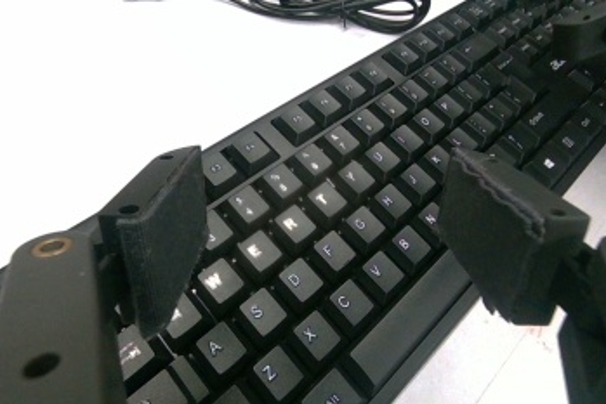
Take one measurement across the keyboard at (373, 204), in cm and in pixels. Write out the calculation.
True size: about 12.1 cm
Endpoints: (264, 115), (470, 283)
Size in pixels = sqrt((470 - 264)^2 + (283 - 115)^2) = 266 px
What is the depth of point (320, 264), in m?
0.151
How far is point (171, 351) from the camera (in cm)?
13.0
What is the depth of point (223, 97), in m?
0.211
